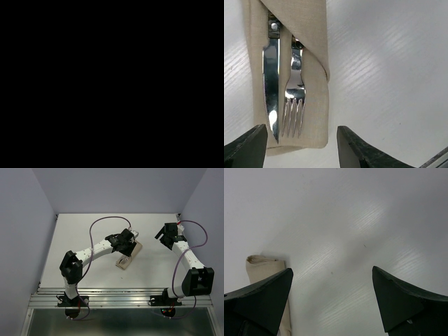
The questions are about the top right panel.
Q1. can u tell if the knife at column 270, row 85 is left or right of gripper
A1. Left.

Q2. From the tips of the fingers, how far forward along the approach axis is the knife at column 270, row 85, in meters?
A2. About 0.090 meters.

